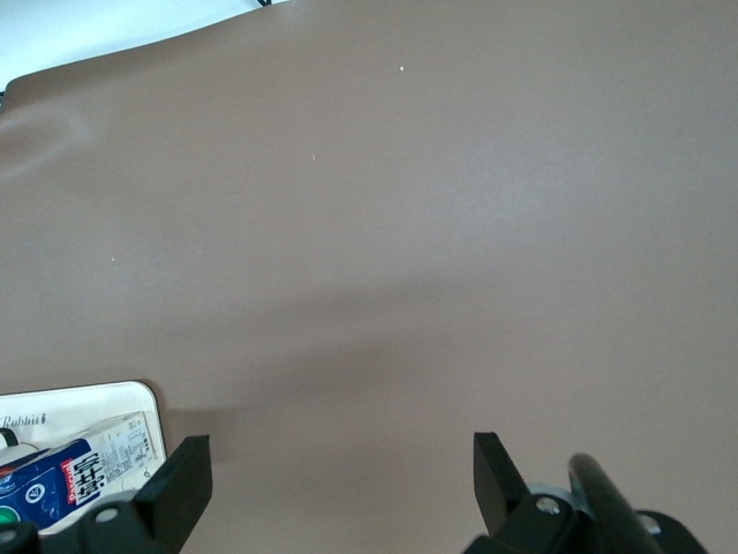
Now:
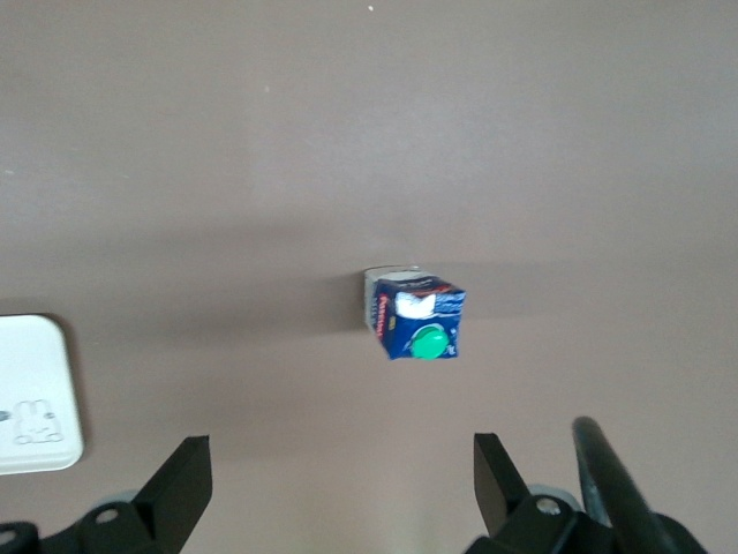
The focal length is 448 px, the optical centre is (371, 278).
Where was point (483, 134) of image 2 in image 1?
[532, 167]
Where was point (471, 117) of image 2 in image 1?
[516, 152]
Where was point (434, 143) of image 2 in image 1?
[480, 184]
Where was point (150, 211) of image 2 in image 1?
[221, 281]
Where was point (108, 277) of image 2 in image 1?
[190, 343]
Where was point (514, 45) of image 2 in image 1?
[553, 74]
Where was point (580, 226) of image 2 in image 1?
[662, 250]
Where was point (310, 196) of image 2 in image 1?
[362, 251]
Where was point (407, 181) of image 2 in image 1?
[457, 225]
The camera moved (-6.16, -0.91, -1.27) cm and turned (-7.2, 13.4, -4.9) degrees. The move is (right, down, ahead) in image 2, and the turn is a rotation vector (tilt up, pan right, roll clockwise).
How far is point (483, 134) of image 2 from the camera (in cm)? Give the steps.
Match in image 1: (532, 167)
Lens distortion: small
Corrected for the turn = (532, 167) rotated by (7.2, -13.4, 4.9) degrees = (436, 123)
Parallax in x = 436 − 483 = -47 px
Pixels from centre = 436 − 371 = 65 px
Depth = (focal length × move right − pixels from centre × move ahead) ÷ parallax = (448 × (-6.16) − 65 × (-1.27)) ÷ (-47) = (-2759.68 − (-82.55)) ÷ (-47) = -2677.13 ÷ (-47) = 57.0 cm
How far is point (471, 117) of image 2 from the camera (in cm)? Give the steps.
Match in image 1: (516, 152)
Lens distortion: small
Corrected for the turn = (516, 152) rotated by (7.2, -13.4, 4.9) degrees = (422, 105)
Parallax in x = 422 − 471 = -49 px
Pixels from centre = 422 − 371 = 51 px
Depth = (focal length × move right − pixels from centre × move ahead) ÷ parallax = (448 × (-6.16) − 51 × (-1.27)) ÷ (-49) = (-2759.68 − (-64.77)) ÷ (-49) = -2694.91 ÷ (-49) = 55.0 cm
